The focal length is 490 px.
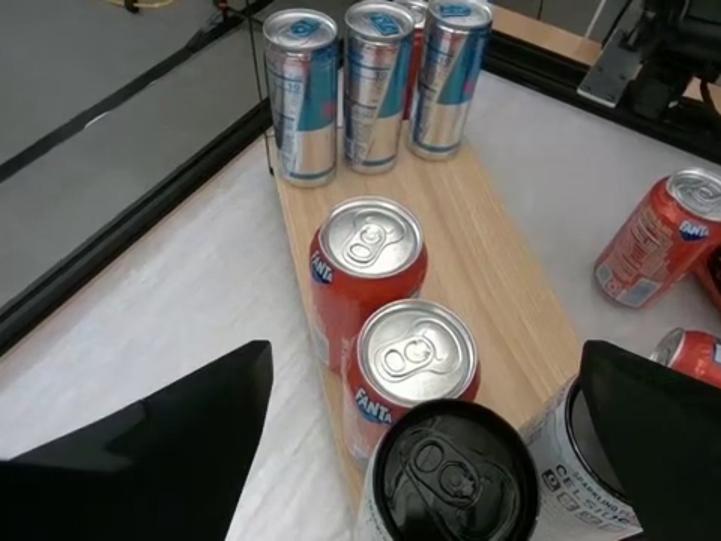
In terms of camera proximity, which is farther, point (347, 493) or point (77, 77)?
point (77, 77)

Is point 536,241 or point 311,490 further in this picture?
point 536,241

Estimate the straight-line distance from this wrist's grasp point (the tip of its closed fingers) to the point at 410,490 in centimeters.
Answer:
6.5

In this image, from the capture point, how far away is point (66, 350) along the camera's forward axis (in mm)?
382

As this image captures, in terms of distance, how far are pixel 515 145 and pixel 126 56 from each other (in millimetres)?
2128

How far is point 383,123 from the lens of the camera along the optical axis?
1.327ft

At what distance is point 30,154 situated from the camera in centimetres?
176.8

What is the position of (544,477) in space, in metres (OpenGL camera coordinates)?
(0.067, -0.076, -0.174)

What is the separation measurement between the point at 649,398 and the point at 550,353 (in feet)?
0.96

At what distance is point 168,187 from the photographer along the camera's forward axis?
468 millimetres

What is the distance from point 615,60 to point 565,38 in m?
0.10

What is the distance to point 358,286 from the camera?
240mm

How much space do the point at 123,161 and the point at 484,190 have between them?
5.432ft

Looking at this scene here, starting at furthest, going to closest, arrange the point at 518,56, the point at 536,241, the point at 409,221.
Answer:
1. the point at 518,56
2. the point at 536,241
3. the point at 409,221

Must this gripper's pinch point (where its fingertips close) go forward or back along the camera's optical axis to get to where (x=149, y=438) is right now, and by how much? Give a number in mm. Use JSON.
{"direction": "back", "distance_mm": 45}

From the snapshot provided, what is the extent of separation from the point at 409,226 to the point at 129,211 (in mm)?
304

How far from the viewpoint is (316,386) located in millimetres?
375

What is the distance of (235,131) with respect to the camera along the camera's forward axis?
0.53 meters

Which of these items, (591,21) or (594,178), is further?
(591,21)

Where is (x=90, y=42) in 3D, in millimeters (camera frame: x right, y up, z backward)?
(-1186, 1003, -2179)

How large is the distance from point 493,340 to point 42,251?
1.59 metres

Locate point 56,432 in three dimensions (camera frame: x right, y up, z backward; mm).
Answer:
(-214, -114, -347)

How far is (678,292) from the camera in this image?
449mm

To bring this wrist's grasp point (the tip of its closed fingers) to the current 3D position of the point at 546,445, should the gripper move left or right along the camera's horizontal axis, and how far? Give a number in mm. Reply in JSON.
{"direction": "right", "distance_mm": 54}

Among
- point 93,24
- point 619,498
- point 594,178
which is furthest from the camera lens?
point 93,24

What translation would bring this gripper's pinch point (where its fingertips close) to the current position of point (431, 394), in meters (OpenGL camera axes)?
(0.016, -0.033, -0.097)

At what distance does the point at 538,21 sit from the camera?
0.72m
